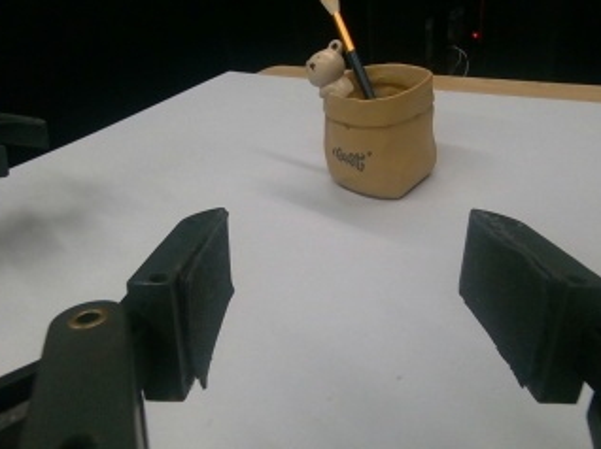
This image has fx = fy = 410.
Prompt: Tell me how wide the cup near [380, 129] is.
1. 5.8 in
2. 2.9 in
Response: 2.

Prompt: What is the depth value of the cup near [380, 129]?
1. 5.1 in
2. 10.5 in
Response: 2.

